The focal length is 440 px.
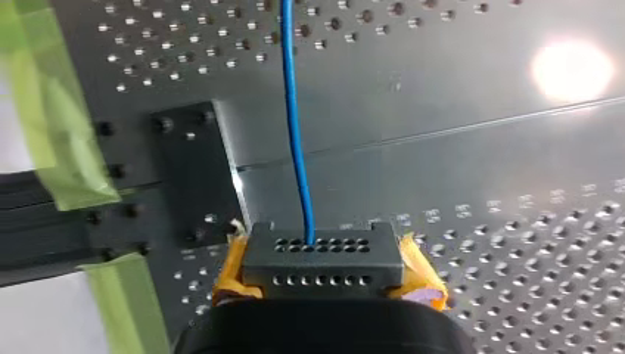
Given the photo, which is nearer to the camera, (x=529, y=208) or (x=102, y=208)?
(x=529, y=208)

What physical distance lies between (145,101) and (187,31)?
0.056 m

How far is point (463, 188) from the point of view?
11.69 inches

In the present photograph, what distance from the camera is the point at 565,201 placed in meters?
0.292

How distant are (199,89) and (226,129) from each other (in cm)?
3.1

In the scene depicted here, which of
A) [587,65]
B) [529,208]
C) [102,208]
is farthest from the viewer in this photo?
[102,208]

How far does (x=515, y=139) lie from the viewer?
0.940ft

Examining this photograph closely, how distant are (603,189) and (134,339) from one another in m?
0.353

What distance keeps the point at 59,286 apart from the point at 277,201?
18.8 centimetres

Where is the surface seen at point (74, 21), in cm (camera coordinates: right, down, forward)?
(-16.1, -11.2, 29.8)

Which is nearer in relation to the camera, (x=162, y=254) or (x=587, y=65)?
(x=587, y=65)

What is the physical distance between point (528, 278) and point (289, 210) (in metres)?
0.171

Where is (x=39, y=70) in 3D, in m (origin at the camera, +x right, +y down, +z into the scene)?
(-0.190, -0.082, 0.308)

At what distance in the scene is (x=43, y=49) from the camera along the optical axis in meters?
0.304

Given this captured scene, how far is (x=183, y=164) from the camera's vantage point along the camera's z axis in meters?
0.310

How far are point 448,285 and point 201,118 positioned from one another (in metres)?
0.206

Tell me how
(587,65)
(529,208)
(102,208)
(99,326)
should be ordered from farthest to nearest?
(99,326)
(102,208)
(529,208)
(587,65)

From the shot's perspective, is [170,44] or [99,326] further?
[99,326]

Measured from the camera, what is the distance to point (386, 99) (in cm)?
28.9

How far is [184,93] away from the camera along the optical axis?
302mm

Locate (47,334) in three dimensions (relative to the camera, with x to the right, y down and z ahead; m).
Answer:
(-0.214, 0.116, 0.358)

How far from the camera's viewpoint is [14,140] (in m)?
0.317

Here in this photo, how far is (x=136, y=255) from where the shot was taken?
33.2 cm
